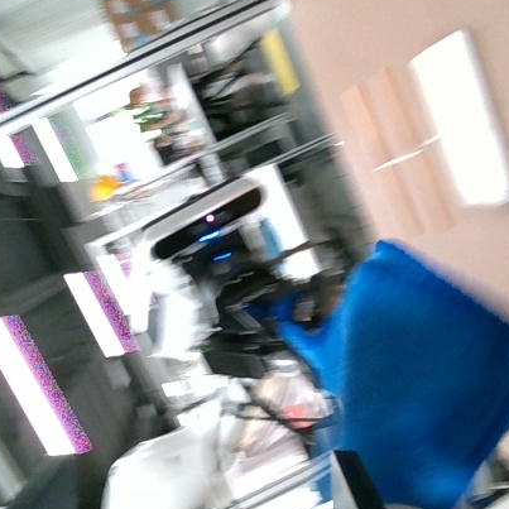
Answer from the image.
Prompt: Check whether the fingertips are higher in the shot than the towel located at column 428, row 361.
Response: no

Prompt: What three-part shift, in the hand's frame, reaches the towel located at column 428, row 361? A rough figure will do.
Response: right: 86 millimeters, then up: 28 millimeters, then forward: 26 millimeters

